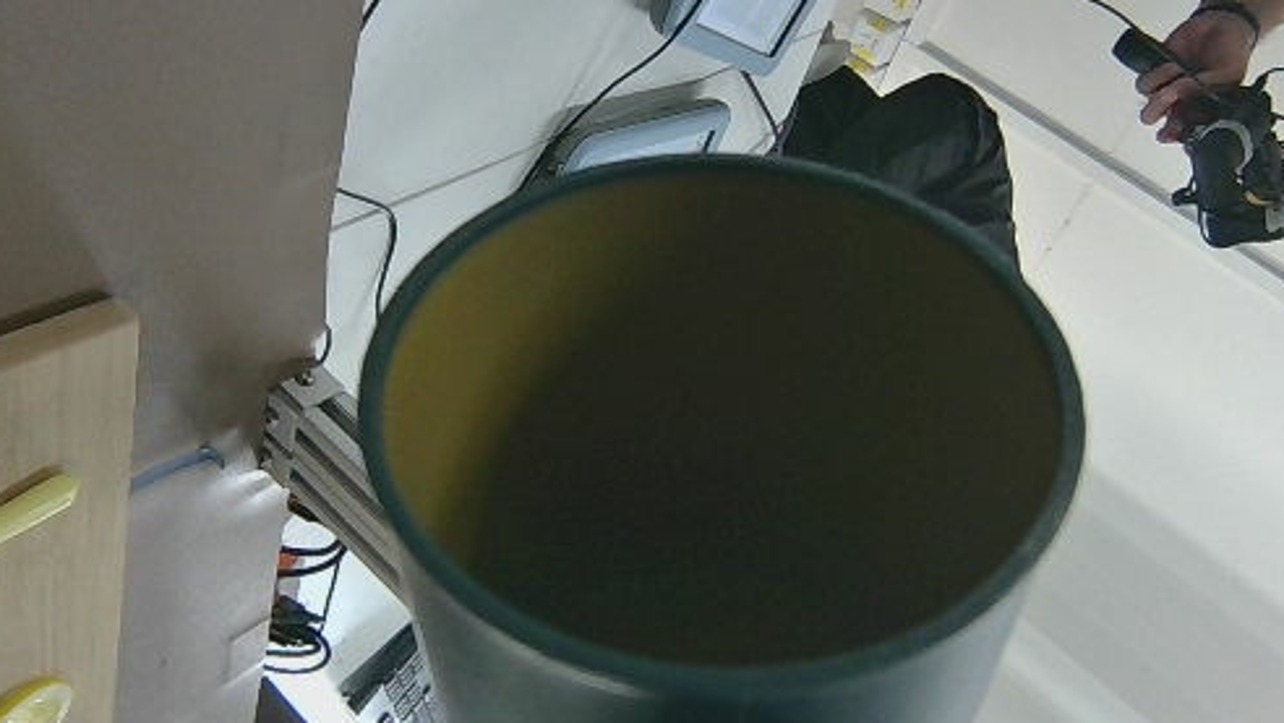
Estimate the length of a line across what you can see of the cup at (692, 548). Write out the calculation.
True span ≈ 6.3 cm
Edge pixels: (403, 548), (1042, 548)
Span in pixels = 1042 − 403 = 639 px
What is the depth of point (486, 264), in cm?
15.3
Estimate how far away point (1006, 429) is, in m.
0.143
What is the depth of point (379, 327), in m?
0.141
